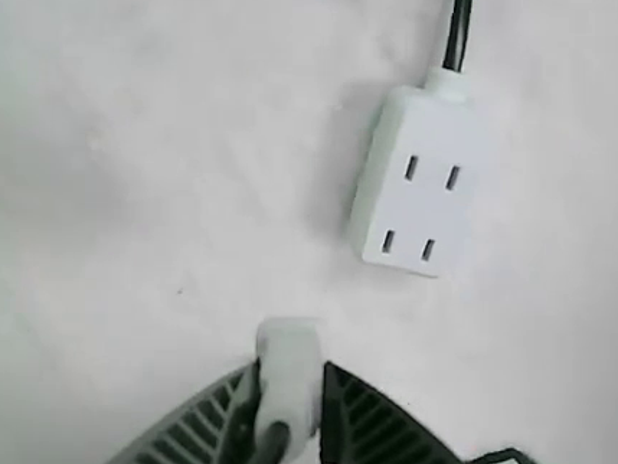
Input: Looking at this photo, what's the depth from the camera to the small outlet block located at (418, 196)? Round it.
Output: 18 centimeters
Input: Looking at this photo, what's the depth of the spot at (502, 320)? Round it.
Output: 22 centimeters
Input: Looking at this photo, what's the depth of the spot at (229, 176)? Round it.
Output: 20 centimeters
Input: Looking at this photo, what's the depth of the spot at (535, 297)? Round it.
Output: 21 centimeters
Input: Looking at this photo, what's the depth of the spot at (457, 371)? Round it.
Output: 23 centimeters
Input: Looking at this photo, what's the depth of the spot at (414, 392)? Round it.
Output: 23 centimeters
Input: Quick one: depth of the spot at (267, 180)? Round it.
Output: 20 centimeters
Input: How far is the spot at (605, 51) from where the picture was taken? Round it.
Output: 19 centimeters
